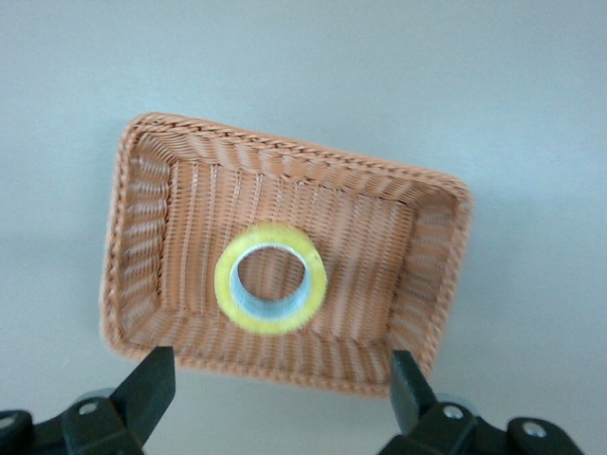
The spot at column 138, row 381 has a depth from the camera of 12.0 centimeters.
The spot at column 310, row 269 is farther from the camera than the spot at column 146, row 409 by 24.9 centimeters.
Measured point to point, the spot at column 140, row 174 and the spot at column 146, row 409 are 28.3 centimeters apart.
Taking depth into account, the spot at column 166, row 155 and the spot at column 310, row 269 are 18.9 centimeters apart.
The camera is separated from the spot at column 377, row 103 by 40.2 centimeters.
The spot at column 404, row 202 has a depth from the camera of 41.8 centimeters.
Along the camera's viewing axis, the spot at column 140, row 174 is 35.9 centimeters out.
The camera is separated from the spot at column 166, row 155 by 37.9 centimeters.
